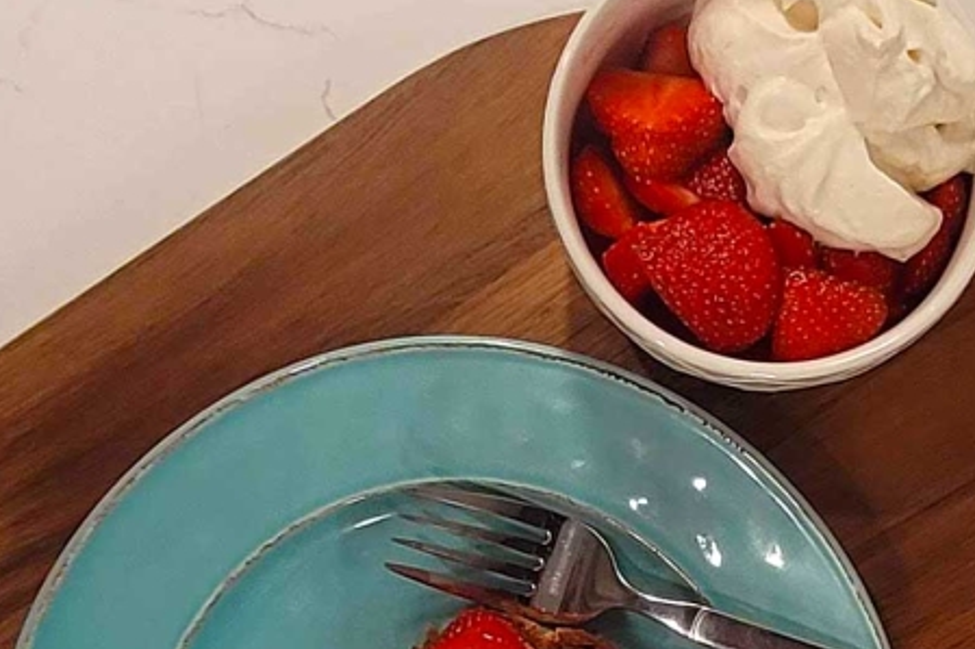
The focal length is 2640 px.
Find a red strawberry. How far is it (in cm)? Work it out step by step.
Position in the image: (715, 274)
Edge pixels: (680, 215), (754, 341)
Size in the image = sqrt((754 - 680)**2 + (341 - 215)**2) = 146 px
Physical size ~ 3.7 cm
Distance from the camera = focal length * physical size / size in the image = 2640 * 3.7 / 146 = 66.9 cm
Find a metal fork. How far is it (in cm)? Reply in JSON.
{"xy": [593, 582], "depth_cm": 72.2}
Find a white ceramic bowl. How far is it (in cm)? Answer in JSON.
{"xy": [676, 1], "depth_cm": 68.6}
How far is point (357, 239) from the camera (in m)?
0.735
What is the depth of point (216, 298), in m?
0.735
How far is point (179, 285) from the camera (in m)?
0.735
